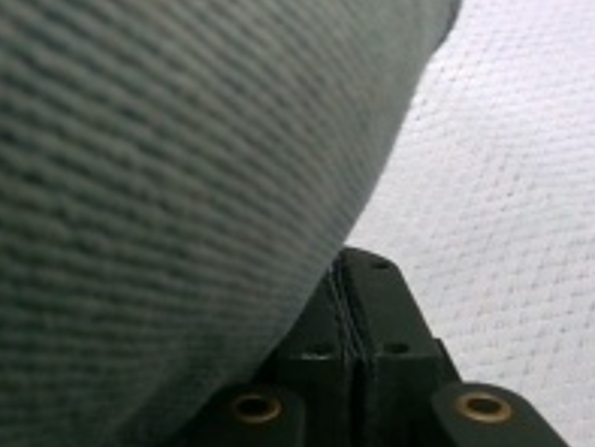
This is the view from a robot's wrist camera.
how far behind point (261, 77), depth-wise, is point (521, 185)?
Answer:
It's 6.4 inches deeper.
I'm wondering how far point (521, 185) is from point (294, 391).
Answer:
approx 6.6 inches
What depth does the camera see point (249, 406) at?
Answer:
I'd say 3.6 inches.
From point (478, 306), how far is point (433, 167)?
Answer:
Roughly 2.4 inches in a straight line.
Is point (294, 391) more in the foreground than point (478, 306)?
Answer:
yes
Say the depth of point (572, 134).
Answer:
9.9 inches or so.
